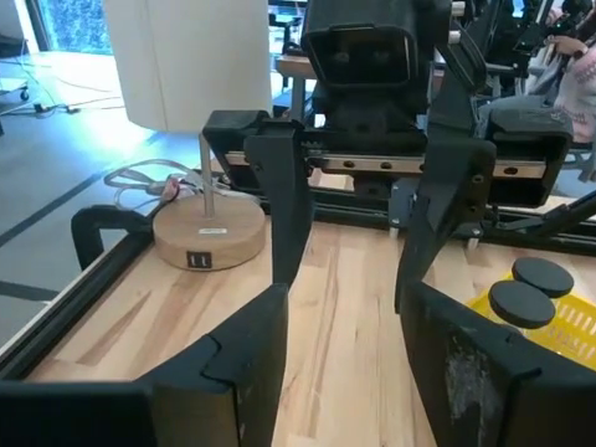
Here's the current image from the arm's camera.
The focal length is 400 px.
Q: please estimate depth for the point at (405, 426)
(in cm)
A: 31.4 cm.
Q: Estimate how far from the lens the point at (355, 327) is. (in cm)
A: 40.5 cm.
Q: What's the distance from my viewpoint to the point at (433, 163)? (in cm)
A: 17.7 cm.
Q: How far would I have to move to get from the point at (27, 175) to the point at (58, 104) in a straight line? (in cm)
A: 134.1 cm.
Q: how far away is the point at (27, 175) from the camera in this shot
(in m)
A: 2.610 m.
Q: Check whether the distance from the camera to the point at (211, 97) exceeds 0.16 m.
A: Yep.
